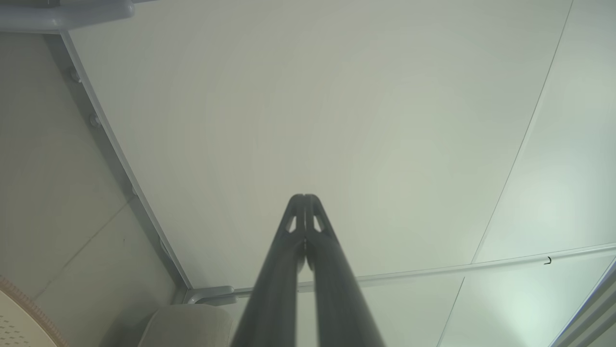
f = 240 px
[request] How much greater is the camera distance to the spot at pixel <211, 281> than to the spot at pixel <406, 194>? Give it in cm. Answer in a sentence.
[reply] The front-to-back separation from the spot at pixel <406, 194> back to the spot at pixel <211, 281> is 18 cm.
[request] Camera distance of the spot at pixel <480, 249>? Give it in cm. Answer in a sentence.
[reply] The spot at pixel <480, 249> lies at roughly 91 cm from the camera.
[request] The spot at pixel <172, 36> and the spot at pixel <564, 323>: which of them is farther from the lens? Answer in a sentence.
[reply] In terms of distance to the camera, between the spot at pixel <172, 36> and the spot at pixel <564, 323> the larger belongs to the spot at pixel <564, 323>.
